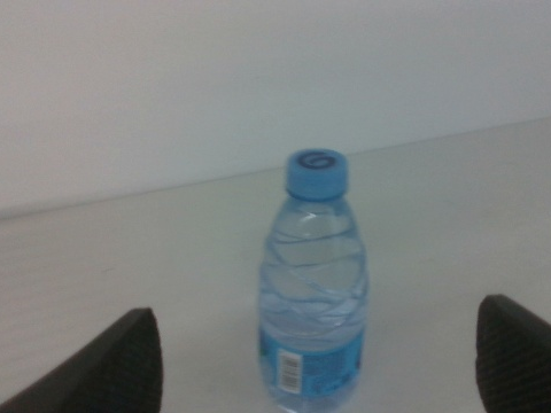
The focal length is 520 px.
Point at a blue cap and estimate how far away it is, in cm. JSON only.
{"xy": [317, 165], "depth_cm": 26.1}
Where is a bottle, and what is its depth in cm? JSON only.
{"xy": [313, 280], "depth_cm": 27.6}
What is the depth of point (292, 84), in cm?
57.9
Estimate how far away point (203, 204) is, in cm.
53.4
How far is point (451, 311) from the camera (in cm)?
40.5
